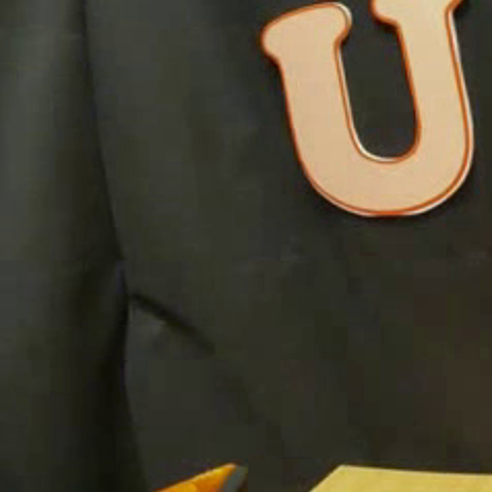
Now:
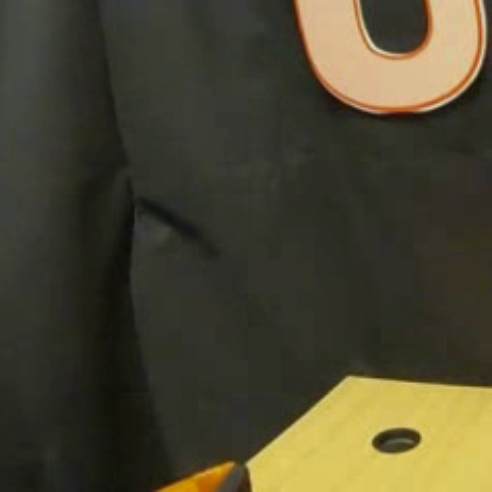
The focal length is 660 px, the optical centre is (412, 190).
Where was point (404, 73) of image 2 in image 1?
[393, 176]
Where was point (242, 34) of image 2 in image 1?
[236, 133]
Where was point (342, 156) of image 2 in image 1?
[332, 256]
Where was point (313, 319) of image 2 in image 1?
[307, 416]
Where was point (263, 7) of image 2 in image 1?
[256, 107]
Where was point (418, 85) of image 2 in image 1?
[407, 189]
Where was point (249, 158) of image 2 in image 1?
[242, 253]
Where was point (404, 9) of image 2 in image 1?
[393, 114]
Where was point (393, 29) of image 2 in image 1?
[383, 134]
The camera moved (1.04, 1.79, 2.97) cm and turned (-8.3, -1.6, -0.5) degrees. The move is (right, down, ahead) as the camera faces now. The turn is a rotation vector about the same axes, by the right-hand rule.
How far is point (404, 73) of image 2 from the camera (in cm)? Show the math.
Same point in image 1: (393, 176)
Lens distortion: too large to triangulate
Depth by eye ≈ 79.3 cm
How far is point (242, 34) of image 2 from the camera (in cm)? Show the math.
Same point in image 1: (236, 133)
Lens distortion: too large to triangulate
Depth by eye ≈ 89.0 cm
